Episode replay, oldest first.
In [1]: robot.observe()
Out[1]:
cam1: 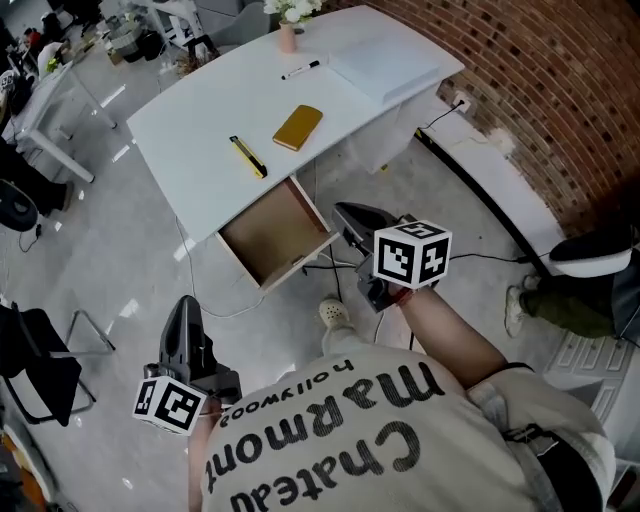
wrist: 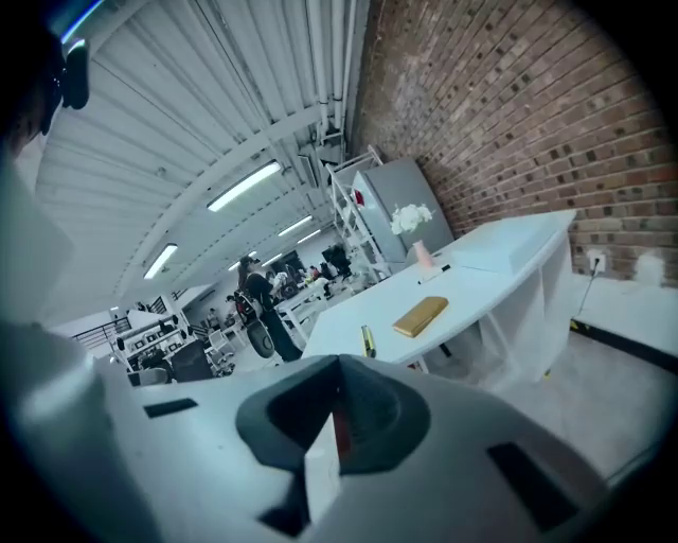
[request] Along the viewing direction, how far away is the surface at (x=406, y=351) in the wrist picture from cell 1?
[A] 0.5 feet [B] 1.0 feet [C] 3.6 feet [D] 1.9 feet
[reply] [B] 1.0 feet
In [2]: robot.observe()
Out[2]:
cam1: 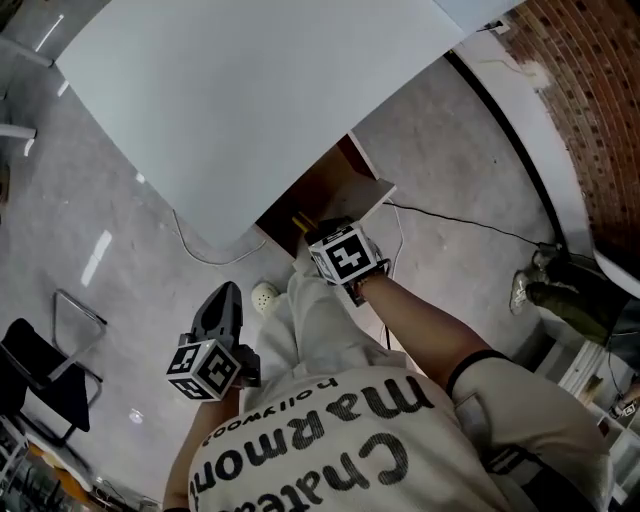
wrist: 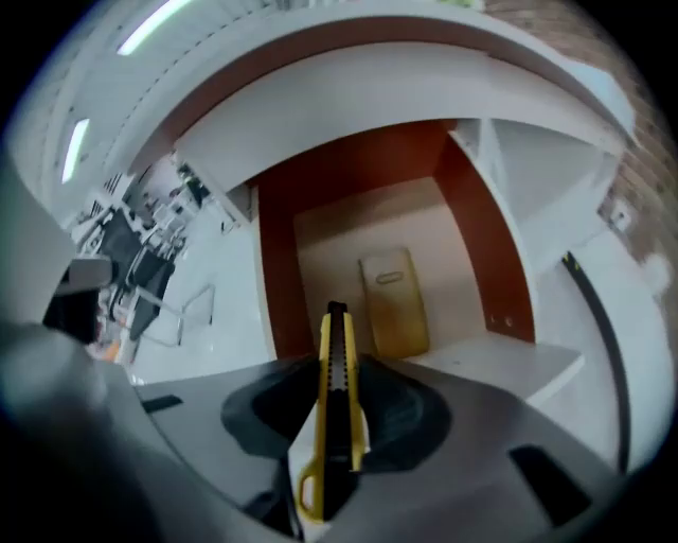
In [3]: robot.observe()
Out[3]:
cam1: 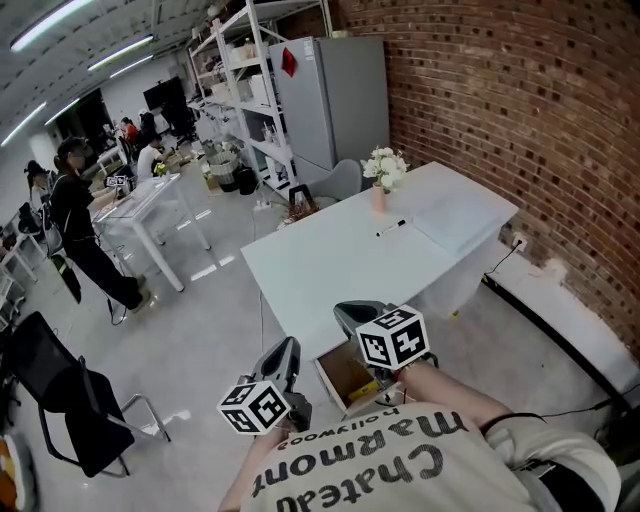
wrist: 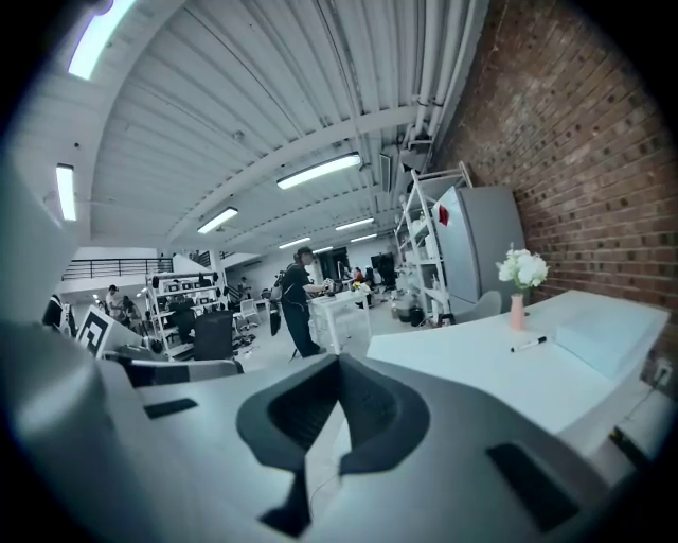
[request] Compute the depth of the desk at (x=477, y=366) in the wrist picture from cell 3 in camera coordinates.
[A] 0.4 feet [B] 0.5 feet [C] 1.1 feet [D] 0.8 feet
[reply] [C] 1.1 feet
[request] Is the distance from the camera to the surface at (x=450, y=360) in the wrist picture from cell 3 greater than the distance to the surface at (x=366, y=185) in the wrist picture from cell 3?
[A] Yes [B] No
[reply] [B] No
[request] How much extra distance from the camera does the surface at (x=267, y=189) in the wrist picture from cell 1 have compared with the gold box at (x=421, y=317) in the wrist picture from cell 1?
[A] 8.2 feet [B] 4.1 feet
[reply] [A] 8.2 feet
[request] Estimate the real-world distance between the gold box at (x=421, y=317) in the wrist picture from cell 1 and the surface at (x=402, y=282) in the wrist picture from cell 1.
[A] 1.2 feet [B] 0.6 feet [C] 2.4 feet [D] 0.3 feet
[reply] [A] 1.2 feet
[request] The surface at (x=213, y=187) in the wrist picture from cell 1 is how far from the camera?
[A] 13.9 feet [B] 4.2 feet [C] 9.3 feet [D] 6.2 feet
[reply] [D] 6.2 feet
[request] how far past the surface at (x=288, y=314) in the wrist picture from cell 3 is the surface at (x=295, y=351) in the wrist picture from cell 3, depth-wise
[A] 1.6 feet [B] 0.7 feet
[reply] [A] 1.6 feet
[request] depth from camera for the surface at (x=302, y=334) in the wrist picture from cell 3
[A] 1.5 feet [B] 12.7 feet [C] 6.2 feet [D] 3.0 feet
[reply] [C] 6.2 feet
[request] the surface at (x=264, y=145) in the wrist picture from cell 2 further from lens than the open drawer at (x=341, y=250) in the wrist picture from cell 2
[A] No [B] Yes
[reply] [A] No
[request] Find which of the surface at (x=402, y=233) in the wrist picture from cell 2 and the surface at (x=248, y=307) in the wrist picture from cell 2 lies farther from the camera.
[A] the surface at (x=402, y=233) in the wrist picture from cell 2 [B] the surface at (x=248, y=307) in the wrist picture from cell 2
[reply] [B] the surface at (x=248, y=307) in the wrist picture from cell 2
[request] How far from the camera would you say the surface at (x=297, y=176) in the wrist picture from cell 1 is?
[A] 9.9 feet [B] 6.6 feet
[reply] [A] 9.9 feet
